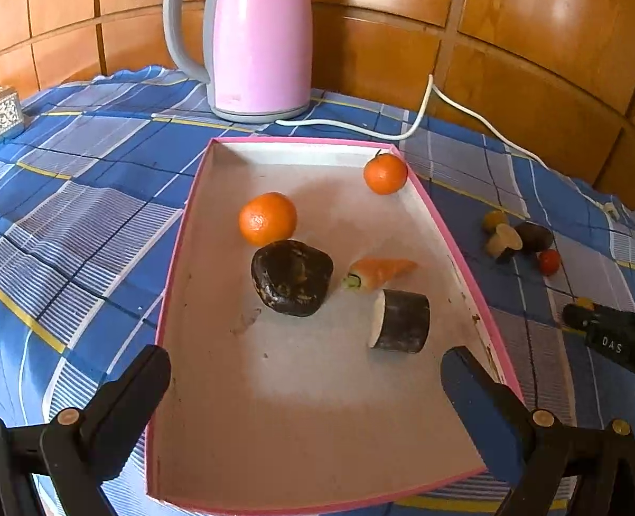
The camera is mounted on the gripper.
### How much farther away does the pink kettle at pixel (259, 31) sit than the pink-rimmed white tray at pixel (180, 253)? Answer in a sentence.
Relative to the pink-rimmed white tray at pixel (180, 253), the pink kettle at pixel (259, 31) is further back by 11.2 cm.

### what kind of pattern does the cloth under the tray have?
it has a plaid pattern in blue and white with thin yellow stripes.

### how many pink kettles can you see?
just one

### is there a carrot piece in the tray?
yes, there's a small orange carrot piece lying in the tray.

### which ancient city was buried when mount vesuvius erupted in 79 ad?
pompeii was buried by the eruption, along with nearby herculaneum.

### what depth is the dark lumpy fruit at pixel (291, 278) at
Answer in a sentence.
From the lens, the dark lumpy fruit at pixel (291, 278) is about 18.4 cm away.

